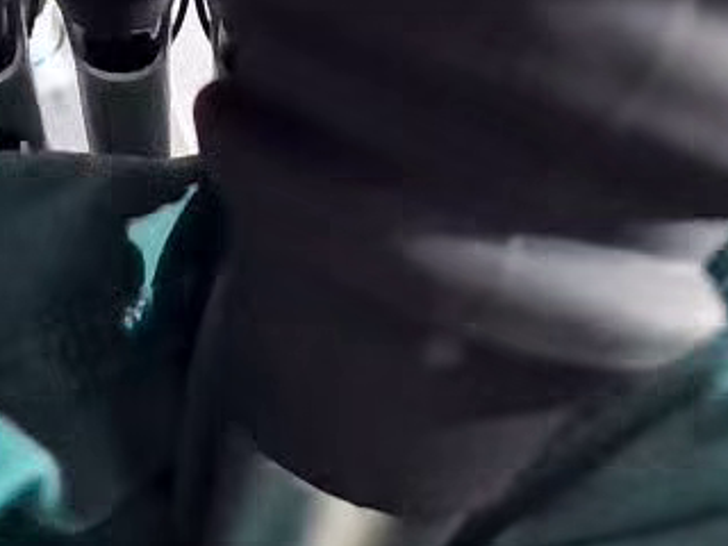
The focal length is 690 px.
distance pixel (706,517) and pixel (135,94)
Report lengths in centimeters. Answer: 10.2 cm
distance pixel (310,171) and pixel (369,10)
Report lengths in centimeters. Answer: 1.5 cm
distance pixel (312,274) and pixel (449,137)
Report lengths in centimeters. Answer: 1.9 cm
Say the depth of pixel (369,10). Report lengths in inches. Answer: 2.3 in
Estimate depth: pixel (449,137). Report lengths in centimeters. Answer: 6.3 cm
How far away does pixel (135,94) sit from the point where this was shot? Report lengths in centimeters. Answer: 11.0 cm
